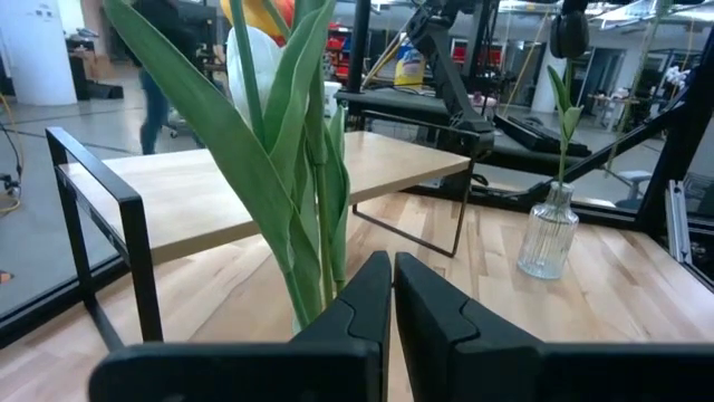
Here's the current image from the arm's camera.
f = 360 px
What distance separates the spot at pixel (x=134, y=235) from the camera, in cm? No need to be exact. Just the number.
20

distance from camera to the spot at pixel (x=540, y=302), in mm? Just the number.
467

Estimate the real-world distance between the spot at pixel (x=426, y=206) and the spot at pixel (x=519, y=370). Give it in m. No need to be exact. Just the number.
0.71

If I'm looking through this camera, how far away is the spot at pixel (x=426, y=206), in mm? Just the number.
741

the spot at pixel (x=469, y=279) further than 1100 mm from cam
No.

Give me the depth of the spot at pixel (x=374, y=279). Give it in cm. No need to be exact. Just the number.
8

